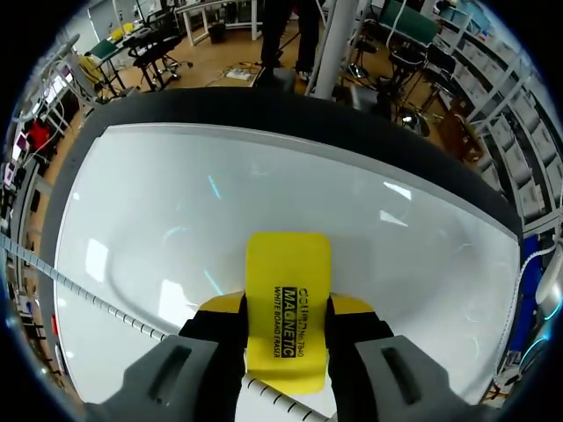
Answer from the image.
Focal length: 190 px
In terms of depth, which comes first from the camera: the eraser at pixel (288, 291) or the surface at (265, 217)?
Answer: Pretty sure it's the eraser at pixel (288, 291).
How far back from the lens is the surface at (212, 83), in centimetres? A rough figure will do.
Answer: Close to 128 cm.
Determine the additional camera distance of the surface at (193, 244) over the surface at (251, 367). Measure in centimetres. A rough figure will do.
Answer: That's about 5 cm.
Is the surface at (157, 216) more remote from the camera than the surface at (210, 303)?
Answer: yep
